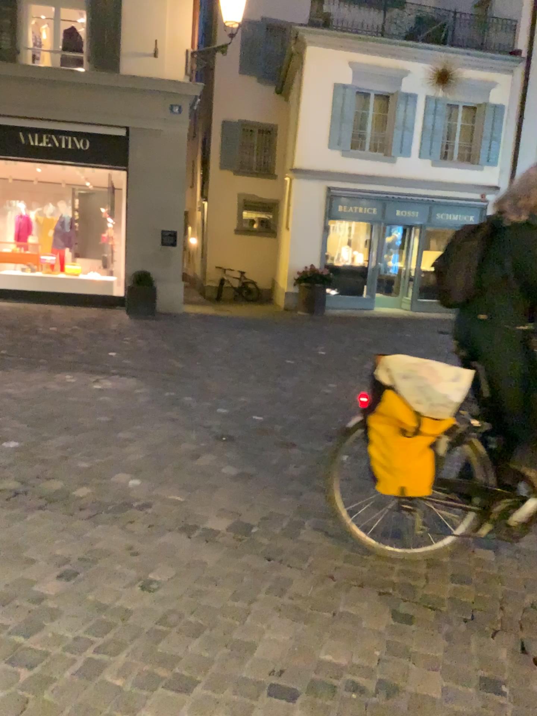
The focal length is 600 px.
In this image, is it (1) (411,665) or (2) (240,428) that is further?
(2) (240,428)

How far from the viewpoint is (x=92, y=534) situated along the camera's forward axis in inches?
105

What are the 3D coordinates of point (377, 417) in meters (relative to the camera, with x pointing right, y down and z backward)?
(0.42, 0.26, -2.30)

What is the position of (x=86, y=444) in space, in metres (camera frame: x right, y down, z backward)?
(-1.13, 0.59, -3.72)

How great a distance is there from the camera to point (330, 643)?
80.0 inches

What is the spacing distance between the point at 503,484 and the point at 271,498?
1.18m

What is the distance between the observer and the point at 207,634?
2.02m

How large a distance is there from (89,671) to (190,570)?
665 millimetres

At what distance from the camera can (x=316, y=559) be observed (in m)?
2.59

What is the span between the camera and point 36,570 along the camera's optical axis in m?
2.34

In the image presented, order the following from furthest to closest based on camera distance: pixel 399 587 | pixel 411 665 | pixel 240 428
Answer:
1. pixel 240 428
2. pixel 399 587
3. pixel 411 665

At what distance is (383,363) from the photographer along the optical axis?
7.29 ft

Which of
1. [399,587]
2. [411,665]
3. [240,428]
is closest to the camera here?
[411,665]

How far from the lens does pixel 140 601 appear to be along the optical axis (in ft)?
7.17

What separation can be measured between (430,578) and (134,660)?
125cm

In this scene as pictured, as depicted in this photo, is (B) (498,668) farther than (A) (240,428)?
No

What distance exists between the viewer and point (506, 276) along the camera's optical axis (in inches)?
88.3

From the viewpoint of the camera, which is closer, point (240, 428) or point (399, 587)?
point (399, 587)

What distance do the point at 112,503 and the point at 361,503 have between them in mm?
1228

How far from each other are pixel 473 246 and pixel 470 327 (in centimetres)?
32

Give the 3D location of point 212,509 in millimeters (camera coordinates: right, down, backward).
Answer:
(-275, 797, -2998)

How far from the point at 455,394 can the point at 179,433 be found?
7.96 feet

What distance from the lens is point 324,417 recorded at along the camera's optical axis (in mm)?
4652
